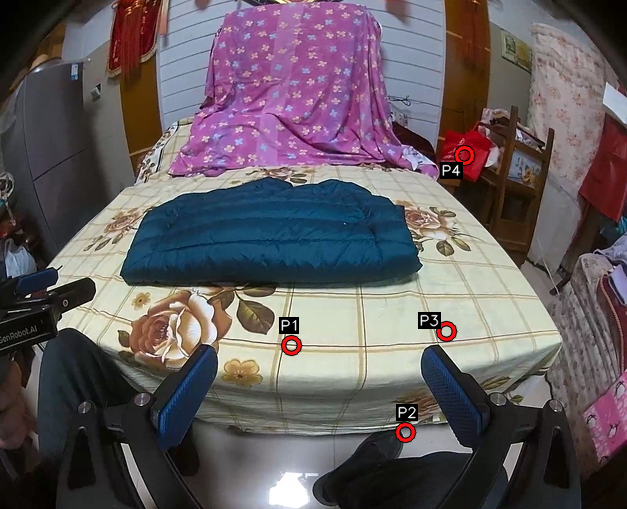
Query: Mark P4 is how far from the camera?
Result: 39 in
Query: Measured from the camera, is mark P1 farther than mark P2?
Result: no
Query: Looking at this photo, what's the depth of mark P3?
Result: 13 in
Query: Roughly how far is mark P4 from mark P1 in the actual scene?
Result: 52 in
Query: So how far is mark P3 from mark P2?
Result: 17 in
